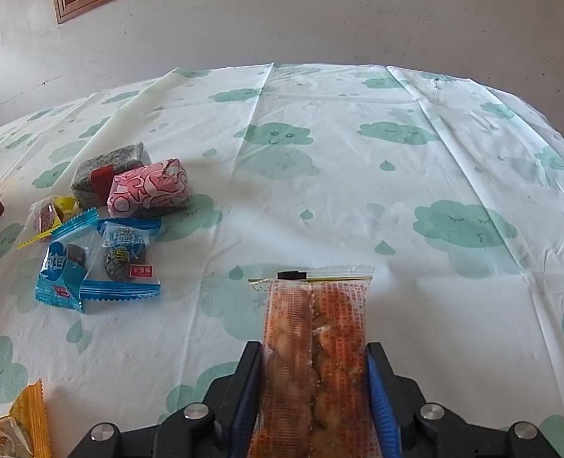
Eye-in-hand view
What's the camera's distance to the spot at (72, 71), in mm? 1042
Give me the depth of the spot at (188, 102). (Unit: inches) 14
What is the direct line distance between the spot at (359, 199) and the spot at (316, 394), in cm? 13
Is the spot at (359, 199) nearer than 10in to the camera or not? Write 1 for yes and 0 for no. 1
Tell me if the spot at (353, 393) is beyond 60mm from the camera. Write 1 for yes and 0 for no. 1
